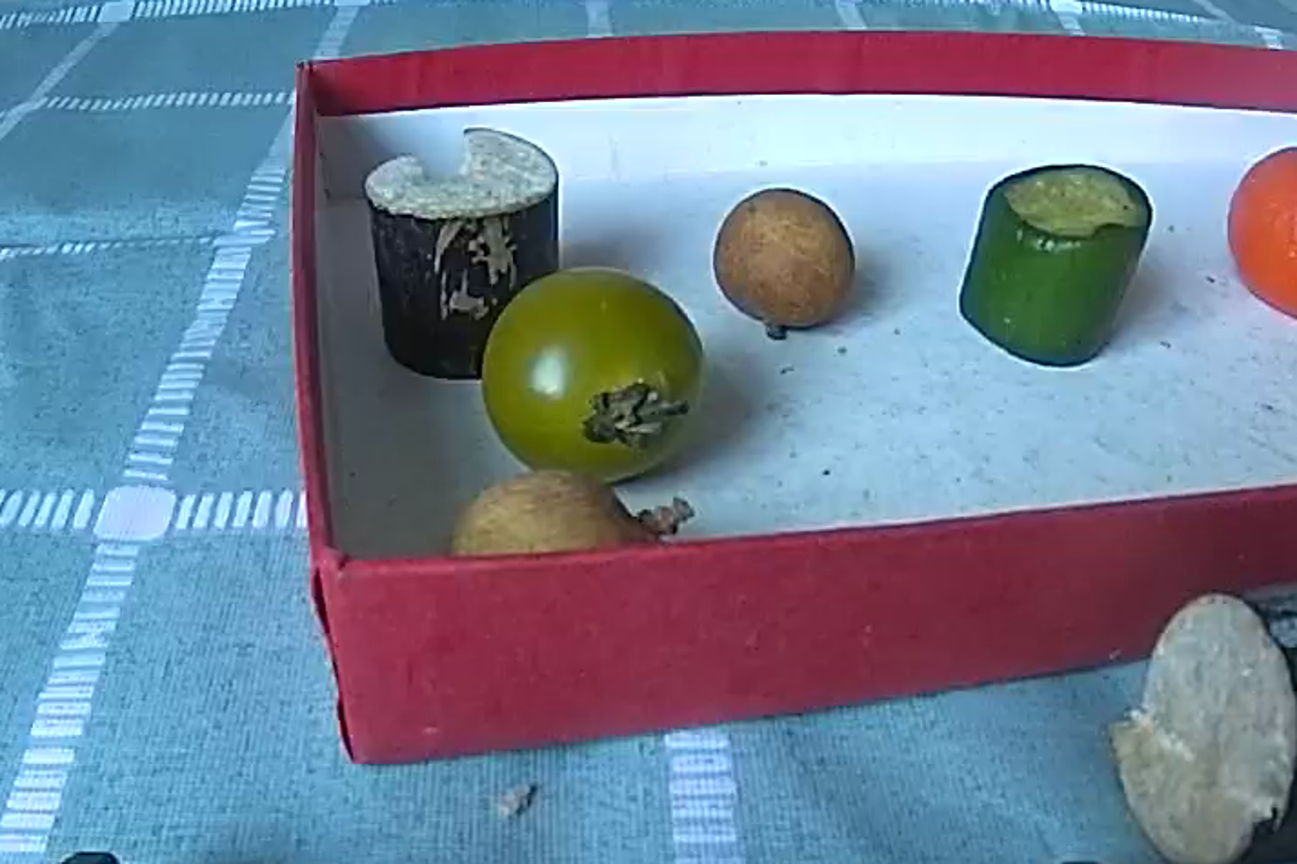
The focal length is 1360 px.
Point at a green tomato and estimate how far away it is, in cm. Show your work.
Position in the image: (593, 351)
Edges: (485, 354), (698, 389)
Size in the image = sqrt((698 - 485)^2 + (389 - 354)^2) = 216 px
Actual size: about 3.3 cm
Depth = focal length * actual size / size in the image = 1360 * 3.3 / 216 = 20.8 cm
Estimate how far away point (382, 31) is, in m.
0.432
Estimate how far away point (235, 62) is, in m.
0.409
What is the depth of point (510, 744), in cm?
17.4
